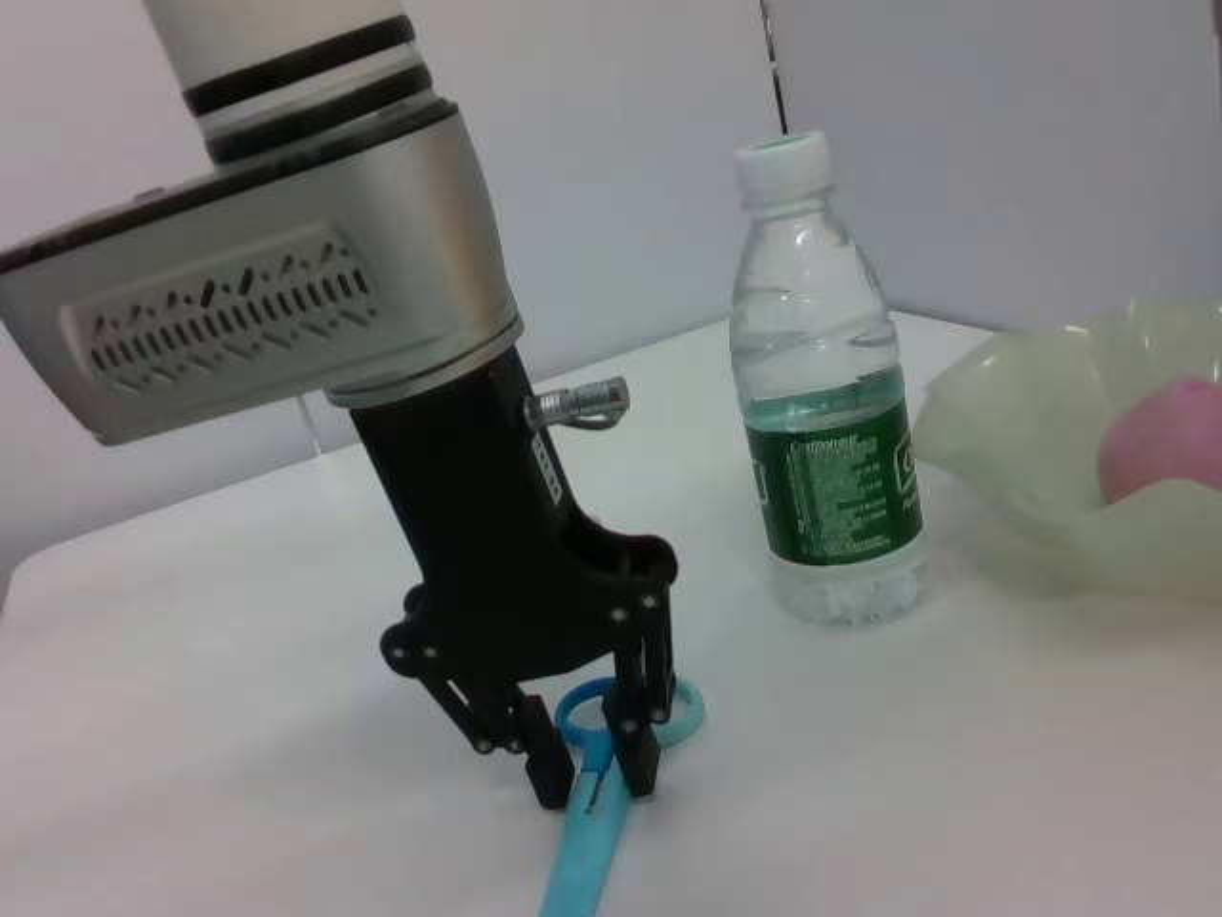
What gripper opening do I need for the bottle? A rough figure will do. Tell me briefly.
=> The width across the bottle works out to 6 cm.
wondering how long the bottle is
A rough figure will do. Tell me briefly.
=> Measured along its longest side, the bottle is about 18 cm.
